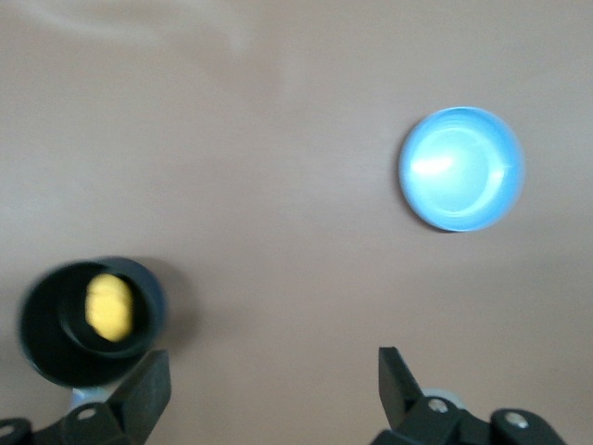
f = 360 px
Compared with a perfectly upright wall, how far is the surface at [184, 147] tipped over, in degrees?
~90°.
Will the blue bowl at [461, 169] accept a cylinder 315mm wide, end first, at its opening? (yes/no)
No.
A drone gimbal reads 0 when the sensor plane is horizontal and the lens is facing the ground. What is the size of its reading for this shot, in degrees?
~5°.
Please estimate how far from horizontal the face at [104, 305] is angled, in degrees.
~4°.
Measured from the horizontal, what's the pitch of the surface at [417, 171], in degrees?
~13°.
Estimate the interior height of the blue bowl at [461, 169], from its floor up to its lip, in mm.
~14mm.
